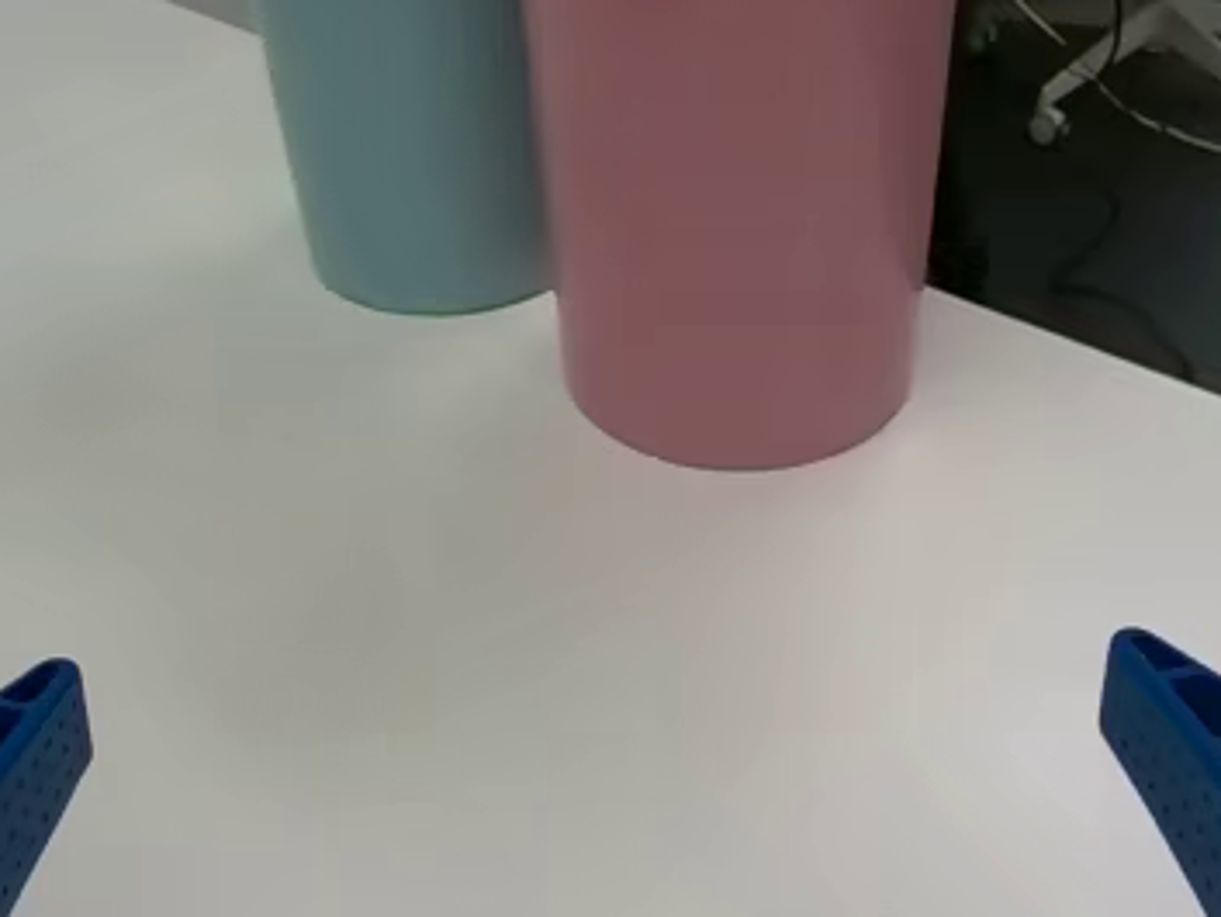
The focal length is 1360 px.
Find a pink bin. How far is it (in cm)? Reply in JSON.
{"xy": [741, 57], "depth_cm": 42.5}
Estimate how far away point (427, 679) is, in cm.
45.3
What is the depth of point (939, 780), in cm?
40.8
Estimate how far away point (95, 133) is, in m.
0.808
